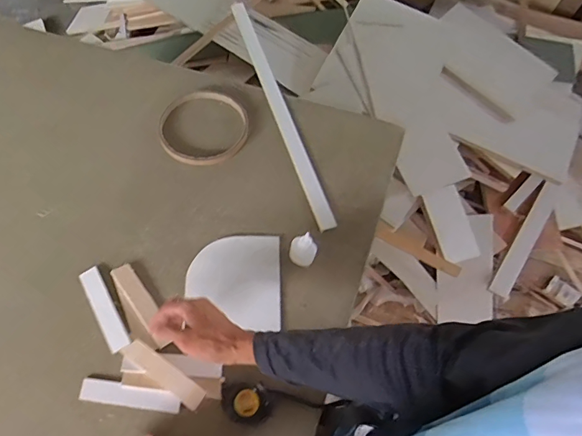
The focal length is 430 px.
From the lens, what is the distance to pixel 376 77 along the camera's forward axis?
137.7 cm

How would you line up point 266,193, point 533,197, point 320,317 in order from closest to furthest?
point 320,317 < point 266,193 < point 533,197

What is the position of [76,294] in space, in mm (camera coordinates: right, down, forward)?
(-342, 121, 639)

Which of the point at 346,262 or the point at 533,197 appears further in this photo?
the point at 533,197

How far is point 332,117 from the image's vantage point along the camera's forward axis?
824 millimetres

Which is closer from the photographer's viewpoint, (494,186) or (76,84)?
(76,84)

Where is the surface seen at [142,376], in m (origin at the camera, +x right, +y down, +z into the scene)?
(-0.218, 0.233, 0.591)

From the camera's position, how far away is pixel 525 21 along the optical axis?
5.554 feet

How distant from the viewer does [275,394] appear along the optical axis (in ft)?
1.983

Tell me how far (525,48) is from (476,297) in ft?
2.633

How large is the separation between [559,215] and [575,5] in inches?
28.04

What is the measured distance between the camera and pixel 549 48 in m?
1.579

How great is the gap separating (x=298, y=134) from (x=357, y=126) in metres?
0.104

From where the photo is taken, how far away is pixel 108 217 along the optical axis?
0.696m

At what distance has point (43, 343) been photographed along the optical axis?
23.41 inches

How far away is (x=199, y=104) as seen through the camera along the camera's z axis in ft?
2.742

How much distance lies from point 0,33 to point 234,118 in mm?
499

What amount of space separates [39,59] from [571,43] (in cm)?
159.2

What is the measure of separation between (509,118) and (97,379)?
1.333 m

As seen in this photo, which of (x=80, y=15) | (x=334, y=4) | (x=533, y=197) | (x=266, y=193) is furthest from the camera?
(x=80, y=15)

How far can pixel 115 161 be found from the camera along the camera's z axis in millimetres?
724

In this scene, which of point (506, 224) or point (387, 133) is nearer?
point (387, 133)

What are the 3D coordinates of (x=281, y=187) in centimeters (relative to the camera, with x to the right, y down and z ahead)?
(-2.1, -5.2, 77.8)
